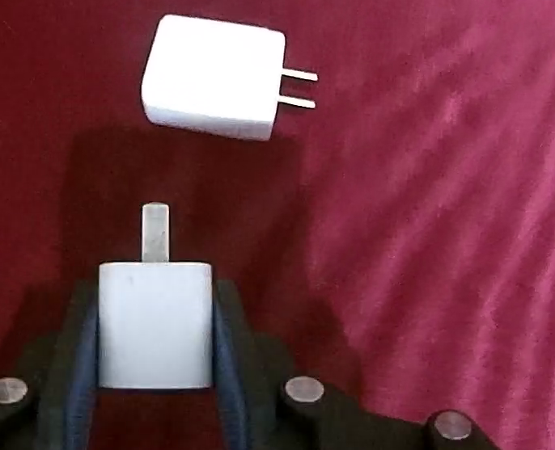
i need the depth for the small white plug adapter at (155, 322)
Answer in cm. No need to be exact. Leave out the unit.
11
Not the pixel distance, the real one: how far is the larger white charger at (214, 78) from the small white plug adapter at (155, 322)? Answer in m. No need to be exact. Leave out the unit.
0.11
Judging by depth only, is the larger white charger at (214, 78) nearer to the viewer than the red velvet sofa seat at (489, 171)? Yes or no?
yes
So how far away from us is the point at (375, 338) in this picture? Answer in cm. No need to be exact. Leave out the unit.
19
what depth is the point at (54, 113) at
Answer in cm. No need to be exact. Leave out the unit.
19
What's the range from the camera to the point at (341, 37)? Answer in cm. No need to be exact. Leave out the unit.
22
